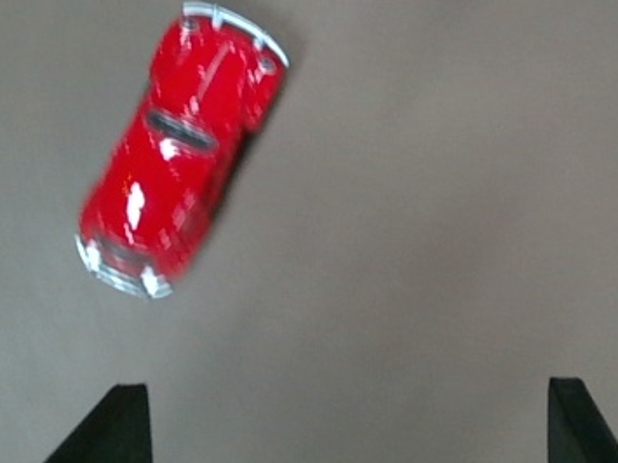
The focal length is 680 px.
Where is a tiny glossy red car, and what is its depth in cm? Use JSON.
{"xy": [218, 70], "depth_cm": 24.4}
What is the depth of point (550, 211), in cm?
28.5
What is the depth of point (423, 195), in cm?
28.0
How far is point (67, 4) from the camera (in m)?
0.254
